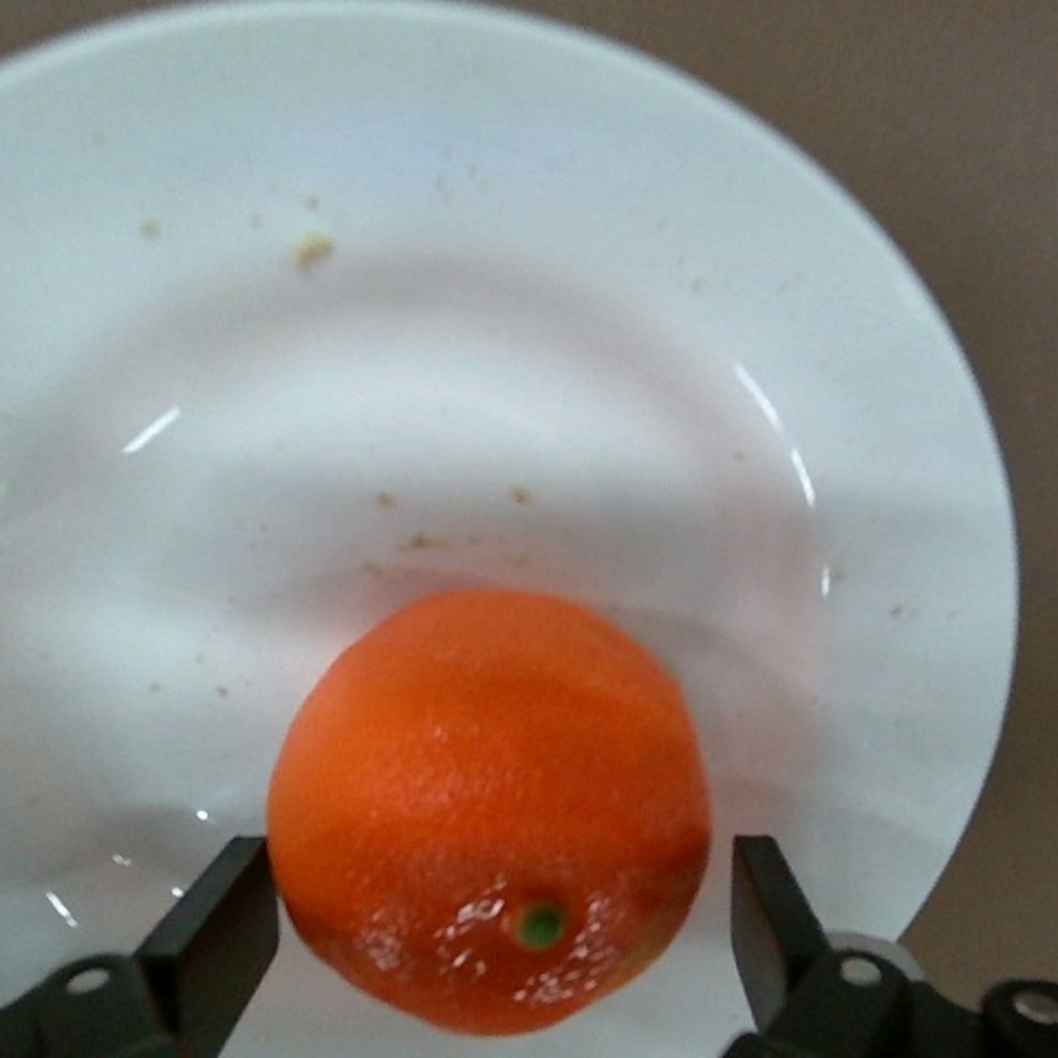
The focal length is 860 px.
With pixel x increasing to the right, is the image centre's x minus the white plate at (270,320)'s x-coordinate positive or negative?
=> positive
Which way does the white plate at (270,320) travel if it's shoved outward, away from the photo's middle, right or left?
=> left
